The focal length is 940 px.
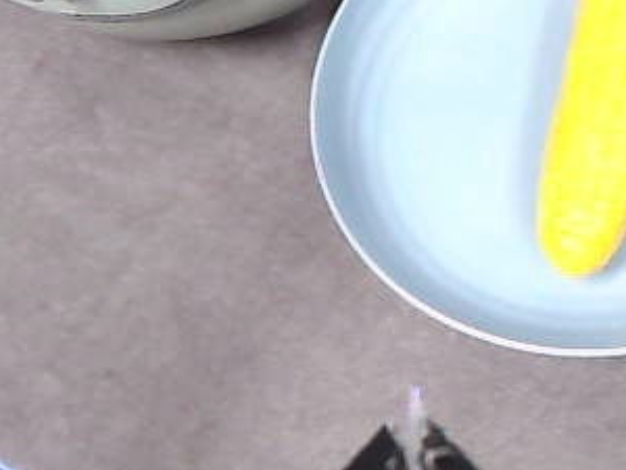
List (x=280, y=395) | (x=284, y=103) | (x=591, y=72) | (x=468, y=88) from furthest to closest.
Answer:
(x=284, y=103), (x=468, y=88), (x=280, y=395), (x=591, y=72)

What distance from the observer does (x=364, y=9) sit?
37.0cm

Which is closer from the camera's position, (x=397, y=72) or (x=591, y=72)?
(x=591, y=72)

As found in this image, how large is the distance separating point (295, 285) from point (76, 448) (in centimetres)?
9.9

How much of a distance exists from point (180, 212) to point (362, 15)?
105 mm

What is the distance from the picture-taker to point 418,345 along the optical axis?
0.330 metres

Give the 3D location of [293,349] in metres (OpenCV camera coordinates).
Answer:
(-0.007, 0.042, 0.344)

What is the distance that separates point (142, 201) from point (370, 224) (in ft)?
0.333

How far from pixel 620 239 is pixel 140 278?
18.3 cm

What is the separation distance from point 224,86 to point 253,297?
0.096m

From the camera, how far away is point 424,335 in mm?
331

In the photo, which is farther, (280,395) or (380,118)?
(380,118)

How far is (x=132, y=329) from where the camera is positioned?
0.367 meters

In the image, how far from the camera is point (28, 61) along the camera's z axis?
435 millimetres

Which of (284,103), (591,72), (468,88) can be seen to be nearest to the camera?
(591,72)

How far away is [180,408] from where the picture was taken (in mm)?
348

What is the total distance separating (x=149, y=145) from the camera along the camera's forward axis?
0.398 metres

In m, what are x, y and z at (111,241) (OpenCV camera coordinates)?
(-0.079, 0.003, 0.385)

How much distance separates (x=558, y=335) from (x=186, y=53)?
0.204 meters

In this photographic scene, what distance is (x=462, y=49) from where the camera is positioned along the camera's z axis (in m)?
0.368

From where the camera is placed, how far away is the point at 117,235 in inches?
15.19

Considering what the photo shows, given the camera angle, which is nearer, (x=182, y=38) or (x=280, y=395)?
(x=280, y=395)

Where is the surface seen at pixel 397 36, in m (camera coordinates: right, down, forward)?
(0.034, -0.079, 0.375)
